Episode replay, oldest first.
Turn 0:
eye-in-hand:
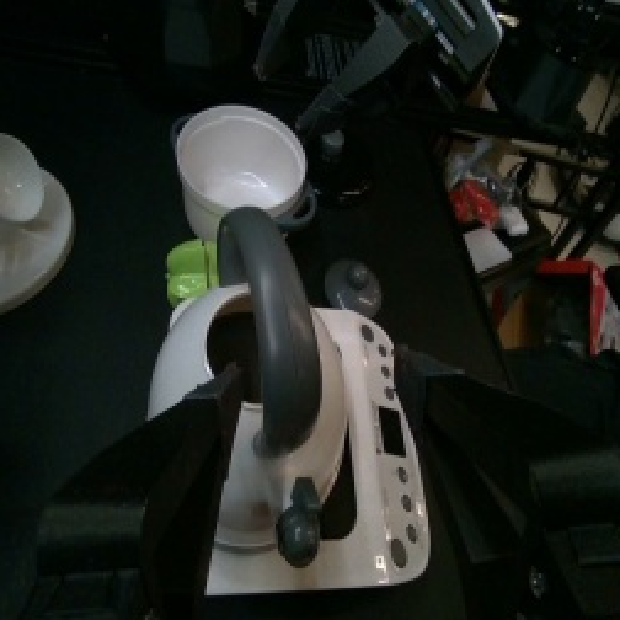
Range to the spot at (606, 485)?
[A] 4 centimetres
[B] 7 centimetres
B
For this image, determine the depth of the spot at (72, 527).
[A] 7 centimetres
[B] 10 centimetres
A
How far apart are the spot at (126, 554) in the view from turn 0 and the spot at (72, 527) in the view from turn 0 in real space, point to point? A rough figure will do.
1 centimetre
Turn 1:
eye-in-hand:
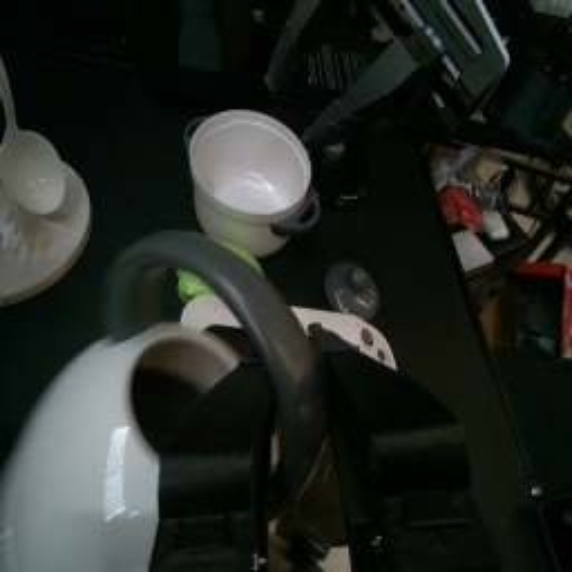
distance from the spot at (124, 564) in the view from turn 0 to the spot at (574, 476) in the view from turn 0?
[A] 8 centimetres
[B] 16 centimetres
A
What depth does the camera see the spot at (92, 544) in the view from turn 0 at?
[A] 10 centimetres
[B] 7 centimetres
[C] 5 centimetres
B
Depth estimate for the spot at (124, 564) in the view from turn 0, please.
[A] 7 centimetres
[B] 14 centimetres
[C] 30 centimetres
A
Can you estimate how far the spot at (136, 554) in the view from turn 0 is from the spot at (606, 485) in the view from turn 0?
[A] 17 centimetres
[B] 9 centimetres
B
